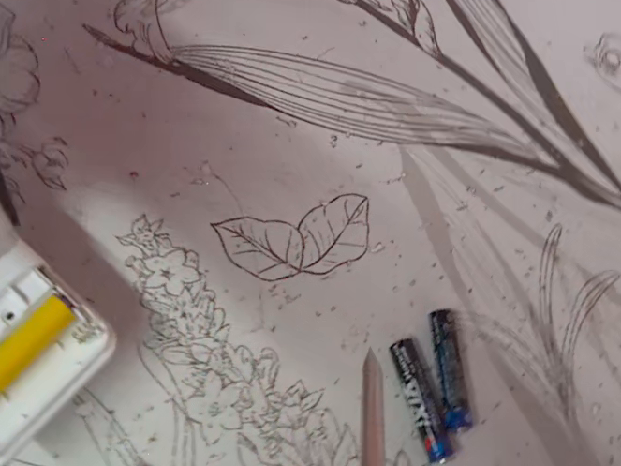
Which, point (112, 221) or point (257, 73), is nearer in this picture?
point (112, 221)

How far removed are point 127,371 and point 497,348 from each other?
0.141 m

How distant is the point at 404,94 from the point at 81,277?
0.160 metres

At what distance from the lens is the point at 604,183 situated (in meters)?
0.280

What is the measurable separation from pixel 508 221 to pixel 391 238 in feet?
0.174

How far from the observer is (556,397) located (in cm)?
23.9

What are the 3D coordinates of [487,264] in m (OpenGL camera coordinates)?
(0.076, -0.012, -0.262)

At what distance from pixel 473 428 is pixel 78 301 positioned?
0.482 feet

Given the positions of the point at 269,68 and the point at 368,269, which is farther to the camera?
the point at 269,68

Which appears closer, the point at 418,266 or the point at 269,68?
the point at 418,266

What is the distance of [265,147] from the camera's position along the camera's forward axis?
0.283m

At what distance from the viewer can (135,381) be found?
0.786 feet

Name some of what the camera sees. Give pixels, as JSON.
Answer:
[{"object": "screwdriver", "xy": [369, 442]}]

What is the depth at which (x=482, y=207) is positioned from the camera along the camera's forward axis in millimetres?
273

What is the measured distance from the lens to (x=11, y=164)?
27.6 centimetres

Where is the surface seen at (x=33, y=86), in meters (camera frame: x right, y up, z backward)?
(-0.121, 0.061, -0.293)

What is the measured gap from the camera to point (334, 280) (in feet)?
0.844

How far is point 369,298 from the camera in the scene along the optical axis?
25.4 centimetres
